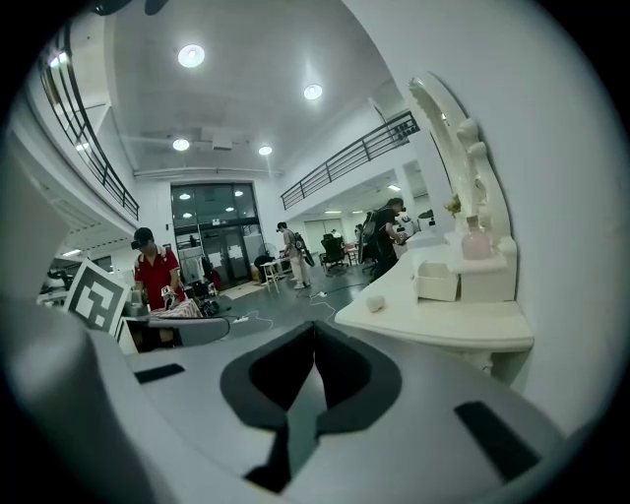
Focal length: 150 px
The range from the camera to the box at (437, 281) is 0.299 metres.
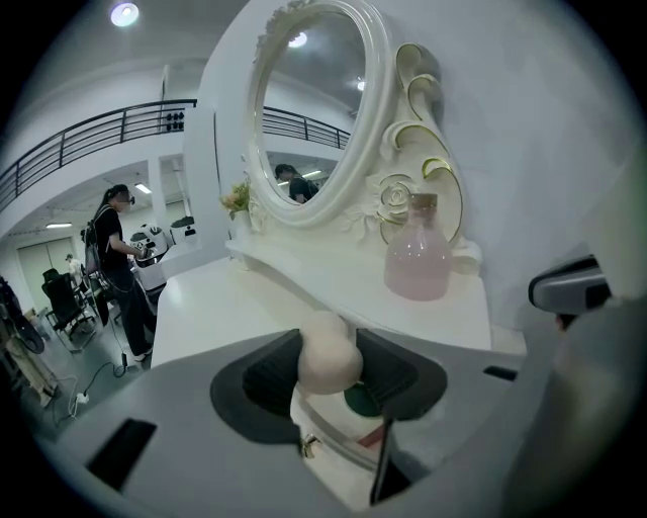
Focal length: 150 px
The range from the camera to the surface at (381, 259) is 0.235 metres.
